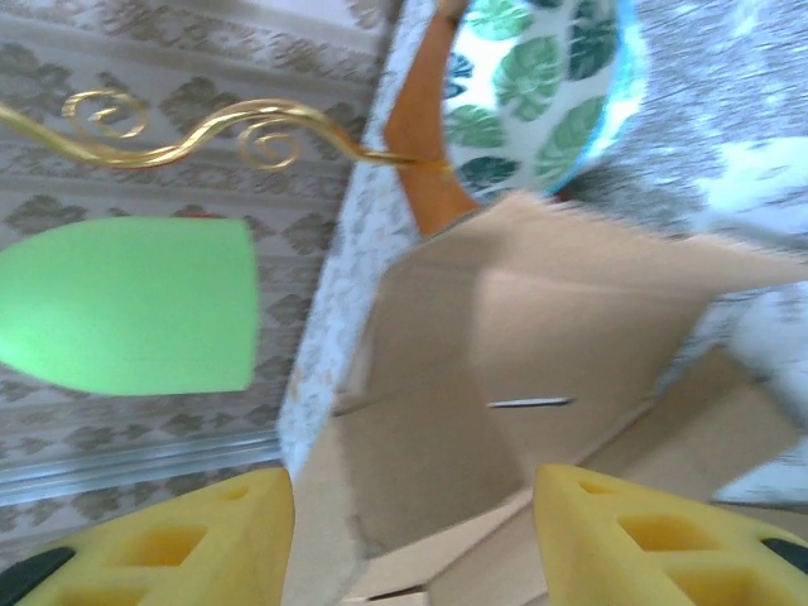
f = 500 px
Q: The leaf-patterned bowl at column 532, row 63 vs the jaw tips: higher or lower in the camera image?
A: Higher.
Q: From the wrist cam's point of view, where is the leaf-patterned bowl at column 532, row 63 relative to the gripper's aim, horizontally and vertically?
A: Right: 2.8 in, up: 3.0 in.
